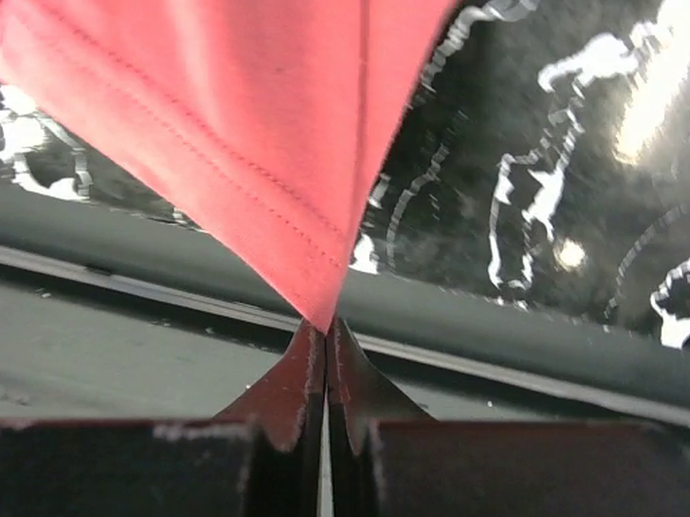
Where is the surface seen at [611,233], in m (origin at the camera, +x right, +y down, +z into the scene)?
(0.079, -0.007, 0.158)

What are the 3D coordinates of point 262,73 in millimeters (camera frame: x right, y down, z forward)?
(-21, -46, 131)

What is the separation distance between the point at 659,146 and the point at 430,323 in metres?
0.089

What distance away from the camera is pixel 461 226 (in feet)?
0.530

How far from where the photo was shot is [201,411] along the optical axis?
214 millimetres

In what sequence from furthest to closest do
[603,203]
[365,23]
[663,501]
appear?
1. [603,203]
2. [365,23]
3. [663,501]

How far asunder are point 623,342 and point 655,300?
0.020 meters

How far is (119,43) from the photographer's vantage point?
0.130m

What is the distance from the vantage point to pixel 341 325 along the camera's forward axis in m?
0.138

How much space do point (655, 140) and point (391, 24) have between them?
7.8cm

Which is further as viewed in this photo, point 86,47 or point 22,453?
point 86,47

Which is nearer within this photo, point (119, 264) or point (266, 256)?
point (266, 256)

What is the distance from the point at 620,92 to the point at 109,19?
13.1 centimetres

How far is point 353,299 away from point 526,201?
66 mm

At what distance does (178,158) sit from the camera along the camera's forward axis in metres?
0.140

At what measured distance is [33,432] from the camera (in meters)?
0.033

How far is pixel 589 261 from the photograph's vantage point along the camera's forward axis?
16.4 cm

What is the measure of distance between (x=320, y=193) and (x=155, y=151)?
46 millimetres

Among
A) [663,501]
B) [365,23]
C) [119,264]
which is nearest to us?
[663,501]

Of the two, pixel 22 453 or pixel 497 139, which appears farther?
pixel 497 139

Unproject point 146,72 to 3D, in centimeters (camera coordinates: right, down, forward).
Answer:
(-5.1, -4.7, 13.2)

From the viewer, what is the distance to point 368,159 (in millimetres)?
144

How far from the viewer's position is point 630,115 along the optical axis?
5.51 inches
